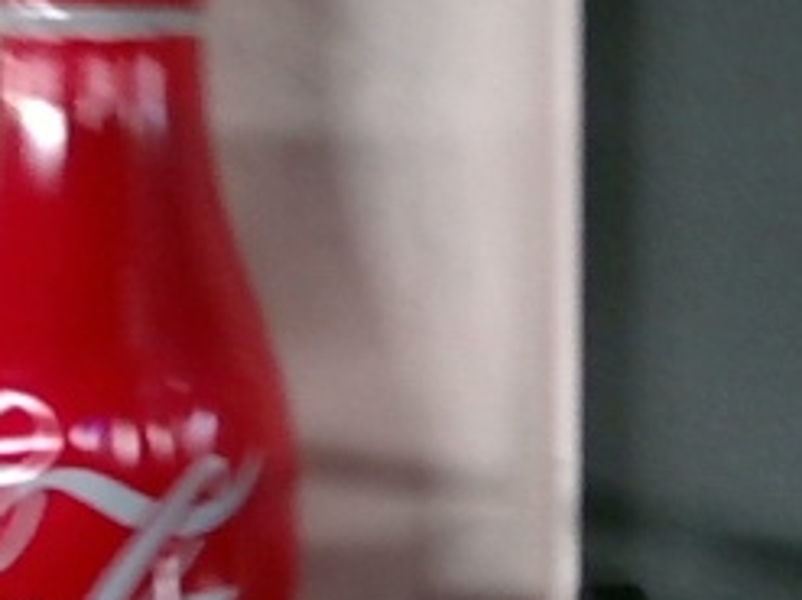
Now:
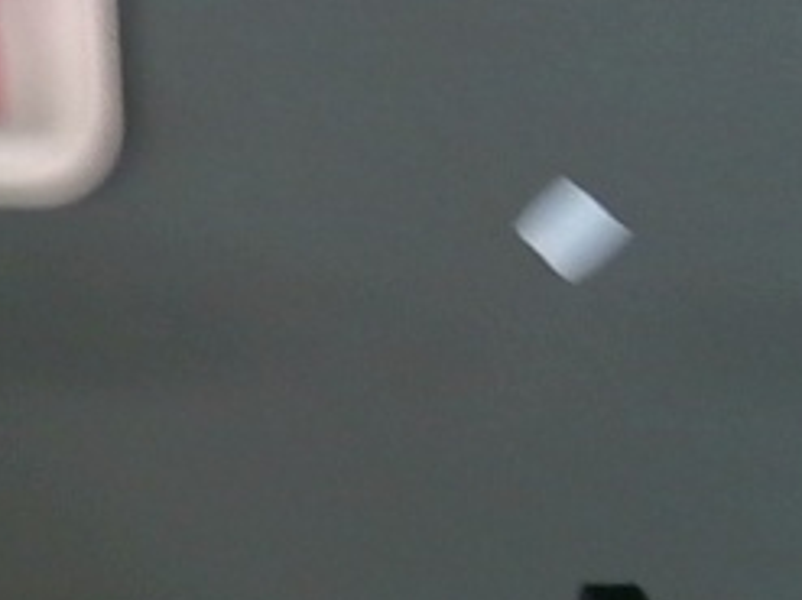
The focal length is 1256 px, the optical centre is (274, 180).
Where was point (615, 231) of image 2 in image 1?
out of view
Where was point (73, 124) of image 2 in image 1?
out of view
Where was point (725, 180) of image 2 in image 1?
out of view
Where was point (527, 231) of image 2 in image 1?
out of view
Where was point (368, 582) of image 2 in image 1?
out of view
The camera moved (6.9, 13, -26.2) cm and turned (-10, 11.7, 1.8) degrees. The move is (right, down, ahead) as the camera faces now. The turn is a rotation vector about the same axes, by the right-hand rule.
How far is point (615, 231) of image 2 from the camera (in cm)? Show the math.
Match in image 1: out of view, so can't triangulate
Depth ≈ 47.7 cm
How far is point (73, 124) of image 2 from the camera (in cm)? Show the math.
Match in image 1: out of view, so can't triangulate
Depth ≈ 47.6 cm
